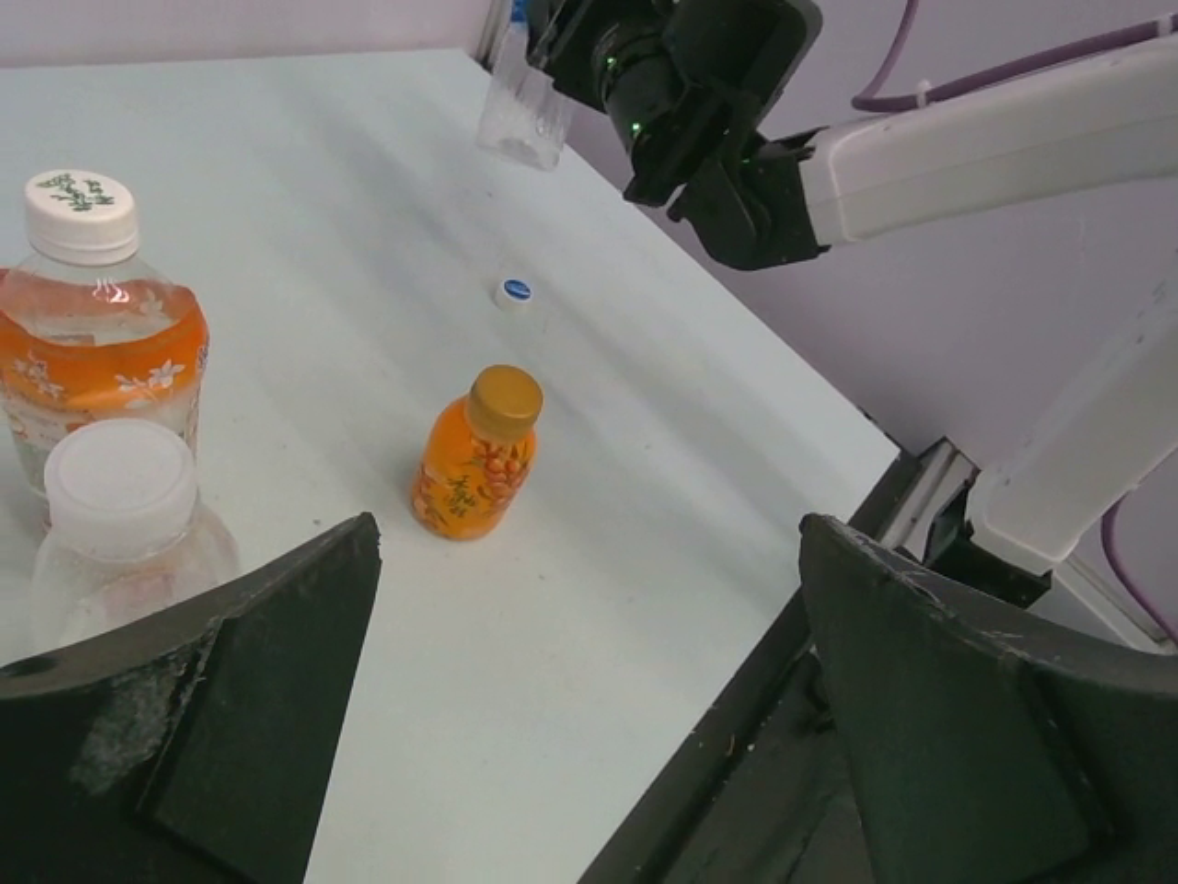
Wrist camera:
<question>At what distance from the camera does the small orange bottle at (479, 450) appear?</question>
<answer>40.3 cm</answer>
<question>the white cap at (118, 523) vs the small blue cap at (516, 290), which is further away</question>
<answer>The small blue cap</answer>
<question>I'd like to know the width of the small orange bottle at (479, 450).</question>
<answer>6.2 cm</answer>
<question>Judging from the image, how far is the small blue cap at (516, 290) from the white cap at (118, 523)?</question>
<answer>47.3 cm</answer>
